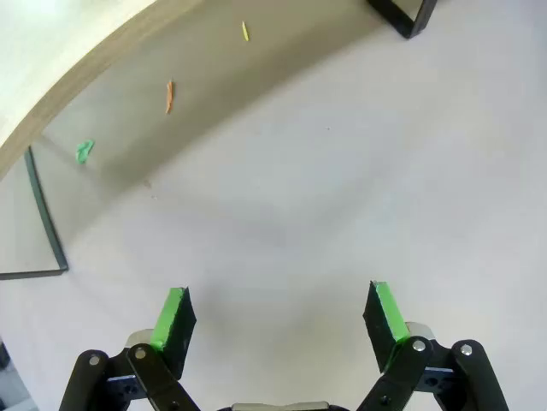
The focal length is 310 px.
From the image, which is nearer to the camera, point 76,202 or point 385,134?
point 385,134

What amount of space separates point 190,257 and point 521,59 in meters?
0.386

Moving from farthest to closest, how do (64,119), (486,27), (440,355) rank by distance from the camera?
(64,119), (486,27), (440,355)

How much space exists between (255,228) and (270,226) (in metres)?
0.012

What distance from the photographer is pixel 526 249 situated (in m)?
0.211

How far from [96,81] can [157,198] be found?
0.518ft

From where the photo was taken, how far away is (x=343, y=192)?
237mm

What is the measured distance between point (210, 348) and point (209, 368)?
1.9 centimetres

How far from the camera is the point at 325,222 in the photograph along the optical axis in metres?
0.237

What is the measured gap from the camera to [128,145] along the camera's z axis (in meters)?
0.264

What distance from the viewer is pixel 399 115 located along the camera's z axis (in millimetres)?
236

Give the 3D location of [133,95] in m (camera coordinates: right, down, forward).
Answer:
(-0.136, -0.112, 0.268)

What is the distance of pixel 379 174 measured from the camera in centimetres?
23.4

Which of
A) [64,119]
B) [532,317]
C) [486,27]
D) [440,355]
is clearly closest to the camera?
[440,355]

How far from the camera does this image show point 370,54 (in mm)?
243

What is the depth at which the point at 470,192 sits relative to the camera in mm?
223

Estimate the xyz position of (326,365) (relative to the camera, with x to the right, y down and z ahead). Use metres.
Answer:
(0.043, 0.125, 0.227)

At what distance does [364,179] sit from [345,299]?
95 millimetres

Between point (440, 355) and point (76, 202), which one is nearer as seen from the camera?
point (440, 355)

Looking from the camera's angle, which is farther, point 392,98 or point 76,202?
point 76,202

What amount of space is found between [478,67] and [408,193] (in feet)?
0.497

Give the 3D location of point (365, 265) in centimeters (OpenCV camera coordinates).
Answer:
(7.1, 4.2, 23.1)

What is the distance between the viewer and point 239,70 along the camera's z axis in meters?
0.256
